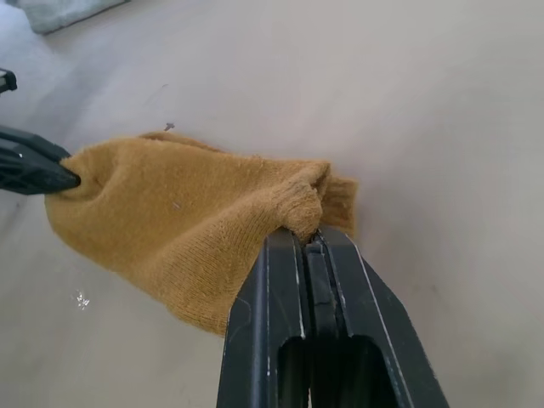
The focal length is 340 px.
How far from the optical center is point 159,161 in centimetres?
15.4

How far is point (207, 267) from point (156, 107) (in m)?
0.154

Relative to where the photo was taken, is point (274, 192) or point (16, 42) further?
point (16, 42)

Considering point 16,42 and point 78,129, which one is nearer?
point 78,129

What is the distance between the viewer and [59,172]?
166mm

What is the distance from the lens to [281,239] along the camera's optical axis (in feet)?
0.259

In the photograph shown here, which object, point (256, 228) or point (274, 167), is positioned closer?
point (256, 228)

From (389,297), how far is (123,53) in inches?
11.13

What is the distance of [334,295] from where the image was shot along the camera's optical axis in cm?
6.4

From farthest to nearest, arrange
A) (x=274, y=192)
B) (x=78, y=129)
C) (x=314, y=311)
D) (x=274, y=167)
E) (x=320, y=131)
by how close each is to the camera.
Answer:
(x=78, y=129) → (x=320, y=131) → (x=274, y=167) → (x=274, y=192) → (x=314, y=311)

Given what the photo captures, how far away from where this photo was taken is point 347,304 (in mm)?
61

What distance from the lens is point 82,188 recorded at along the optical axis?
6.38 inches

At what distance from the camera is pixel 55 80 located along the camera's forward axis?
27.7 centimetres

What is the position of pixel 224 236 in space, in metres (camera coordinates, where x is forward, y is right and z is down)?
(0.111, -0.014, 0.010)

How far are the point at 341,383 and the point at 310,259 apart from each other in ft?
0.079

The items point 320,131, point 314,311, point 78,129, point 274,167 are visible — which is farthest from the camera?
point 78,129

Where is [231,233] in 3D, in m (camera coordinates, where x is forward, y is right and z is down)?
(0.109, -0.012, 0.009)

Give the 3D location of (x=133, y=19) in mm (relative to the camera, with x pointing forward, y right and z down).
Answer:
(283, -115, -161)

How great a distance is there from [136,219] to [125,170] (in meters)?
0.023

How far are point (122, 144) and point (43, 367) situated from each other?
0.412 feet

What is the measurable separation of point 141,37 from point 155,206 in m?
0.187

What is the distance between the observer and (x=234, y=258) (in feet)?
0.354

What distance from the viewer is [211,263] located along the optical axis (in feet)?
0.373
